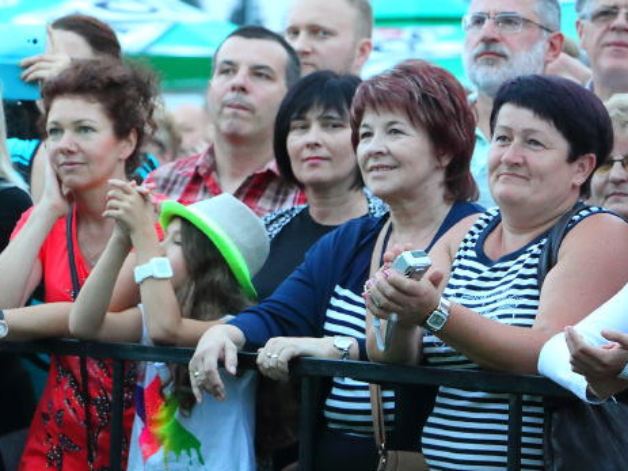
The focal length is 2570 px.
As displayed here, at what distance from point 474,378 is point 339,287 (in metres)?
1.33

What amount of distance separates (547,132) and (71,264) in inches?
87.4

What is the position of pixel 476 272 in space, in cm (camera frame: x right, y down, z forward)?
(43, 10, 681)

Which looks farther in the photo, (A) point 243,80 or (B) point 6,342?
(A) point 243,80

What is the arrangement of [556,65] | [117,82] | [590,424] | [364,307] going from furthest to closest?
[556,65]
[117,82]
[364,307]
[590,424]

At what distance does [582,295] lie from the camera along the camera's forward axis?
6349mm

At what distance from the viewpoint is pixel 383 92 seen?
24.5ft

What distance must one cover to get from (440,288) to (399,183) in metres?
1.20

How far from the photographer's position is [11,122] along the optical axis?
1128 cm

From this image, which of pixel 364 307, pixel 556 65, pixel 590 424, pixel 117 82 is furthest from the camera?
pixel 556 65

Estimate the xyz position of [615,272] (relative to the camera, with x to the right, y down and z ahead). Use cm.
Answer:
(75, 9, 646)

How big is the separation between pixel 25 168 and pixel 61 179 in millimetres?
2087

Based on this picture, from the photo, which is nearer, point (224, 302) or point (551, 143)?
point (551, 143)

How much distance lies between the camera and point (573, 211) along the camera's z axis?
22.1ft

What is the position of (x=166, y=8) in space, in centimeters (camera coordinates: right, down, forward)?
(-123, -189, 2141)

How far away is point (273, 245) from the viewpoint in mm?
8577

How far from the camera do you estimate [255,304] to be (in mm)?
7850

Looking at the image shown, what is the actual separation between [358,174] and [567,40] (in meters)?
4.85

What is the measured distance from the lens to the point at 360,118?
25.1 feet

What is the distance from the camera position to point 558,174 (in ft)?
22.2

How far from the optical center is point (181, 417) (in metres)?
7.69

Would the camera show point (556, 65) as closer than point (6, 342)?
No

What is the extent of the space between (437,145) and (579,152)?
68cm
